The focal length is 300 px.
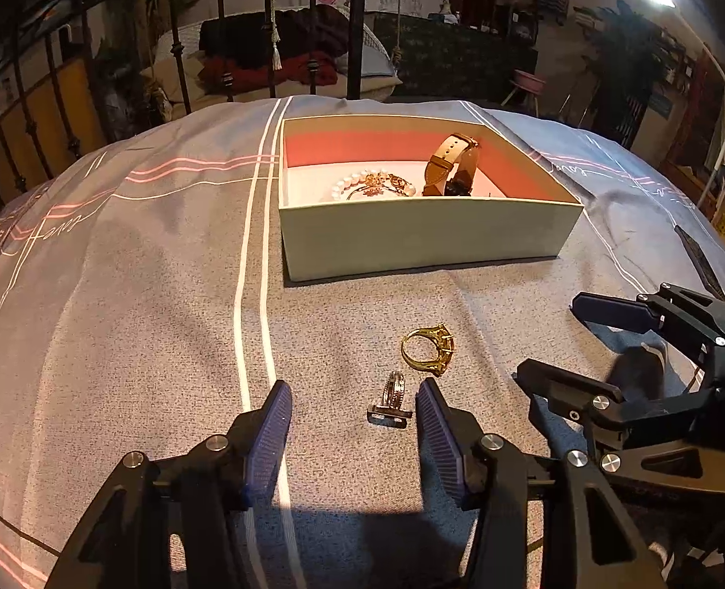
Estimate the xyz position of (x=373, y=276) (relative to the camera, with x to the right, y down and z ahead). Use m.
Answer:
(0.006, -0.010, 0.169)

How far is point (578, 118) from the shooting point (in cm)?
187.8

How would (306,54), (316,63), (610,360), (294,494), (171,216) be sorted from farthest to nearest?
(306,54) > (316,63) > (171,216) > (610,360) > (294,494)

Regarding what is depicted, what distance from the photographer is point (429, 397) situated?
0.10 m

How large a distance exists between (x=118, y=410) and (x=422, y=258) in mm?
181

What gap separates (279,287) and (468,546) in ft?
0.50

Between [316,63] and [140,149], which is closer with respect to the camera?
[140,149]

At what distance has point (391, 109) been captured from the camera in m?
0.37

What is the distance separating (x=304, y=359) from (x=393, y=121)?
22.1 cm

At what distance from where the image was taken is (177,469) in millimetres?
60

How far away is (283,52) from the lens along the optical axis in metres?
1.00

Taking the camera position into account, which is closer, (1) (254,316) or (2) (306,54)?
(1) (254,316)

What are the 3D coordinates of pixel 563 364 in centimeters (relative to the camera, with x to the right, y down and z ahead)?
(10.9, 3.7, 13.4)

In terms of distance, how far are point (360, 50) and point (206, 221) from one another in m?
0.76

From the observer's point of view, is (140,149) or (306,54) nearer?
(140,149)

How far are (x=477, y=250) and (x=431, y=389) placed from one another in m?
0.10

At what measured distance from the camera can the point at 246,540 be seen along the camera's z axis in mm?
75

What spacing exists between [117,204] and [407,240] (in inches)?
9.97

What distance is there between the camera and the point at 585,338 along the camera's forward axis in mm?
144

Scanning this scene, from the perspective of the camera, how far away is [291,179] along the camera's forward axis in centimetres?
24.1

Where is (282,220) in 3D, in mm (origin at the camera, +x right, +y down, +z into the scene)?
(-37, -34, 133)

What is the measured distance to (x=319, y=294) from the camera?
15.7 centimetres

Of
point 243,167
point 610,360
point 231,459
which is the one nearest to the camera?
point 231,459
